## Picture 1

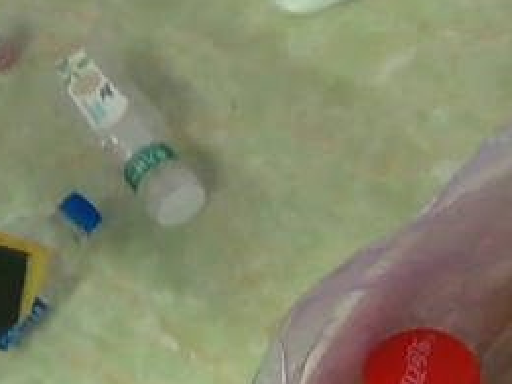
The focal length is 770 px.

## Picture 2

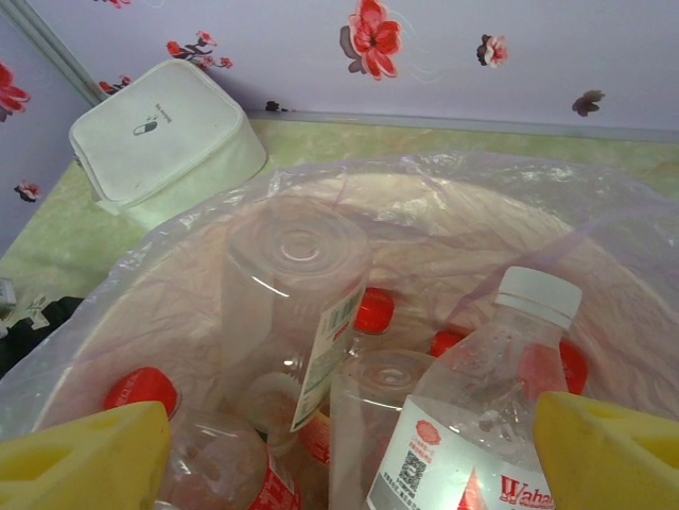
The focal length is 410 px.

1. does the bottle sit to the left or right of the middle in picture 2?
right
